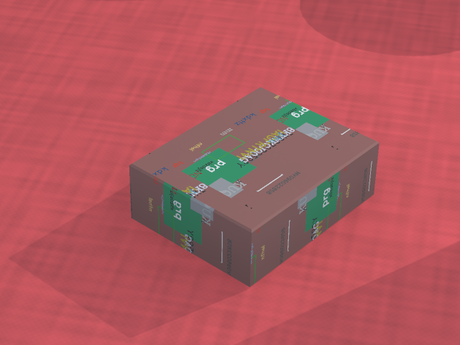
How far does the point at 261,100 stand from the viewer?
20.27 inches

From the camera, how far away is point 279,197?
459 millimetres

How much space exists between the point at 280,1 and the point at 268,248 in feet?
0.742

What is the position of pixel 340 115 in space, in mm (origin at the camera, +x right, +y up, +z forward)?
(51, 26, 557)

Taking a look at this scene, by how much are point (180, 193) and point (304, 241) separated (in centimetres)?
5.4

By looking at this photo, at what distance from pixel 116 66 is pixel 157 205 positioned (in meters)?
0.135

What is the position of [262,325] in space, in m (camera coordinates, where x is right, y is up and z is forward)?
(0.012, -0.056, 0.441)

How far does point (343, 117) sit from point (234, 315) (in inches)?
5.68

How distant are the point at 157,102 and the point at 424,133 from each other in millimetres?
124

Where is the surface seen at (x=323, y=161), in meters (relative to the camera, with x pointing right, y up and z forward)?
(0.037, 0.004, 0.479)

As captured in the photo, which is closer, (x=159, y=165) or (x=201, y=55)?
(x=159, y=165)

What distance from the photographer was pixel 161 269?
0.466 m

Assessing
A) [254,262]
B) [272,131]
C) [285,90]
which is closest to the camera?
[254,262]

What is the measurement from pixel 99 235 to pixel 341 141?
0.343 ft

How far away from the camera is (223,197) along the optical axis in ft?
1.503

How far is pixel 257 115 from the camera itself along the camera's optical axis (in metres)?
0.505

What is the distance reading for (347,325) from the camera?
0.442m

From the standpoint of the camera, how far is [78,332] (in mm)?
437

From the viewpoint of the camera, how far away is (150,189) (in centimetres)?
47.3

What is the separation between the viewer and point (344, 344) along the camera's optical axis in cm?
43.4

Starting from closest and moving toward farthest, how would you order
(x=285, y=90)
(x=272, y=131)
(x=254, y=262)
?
(x=254, y=262) → (x=272, y=131) → (x=285, y=90)

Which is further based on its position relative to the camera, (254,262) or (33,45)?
(33,45)

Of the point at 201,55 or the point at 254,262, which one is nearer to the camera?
the point at 254,262
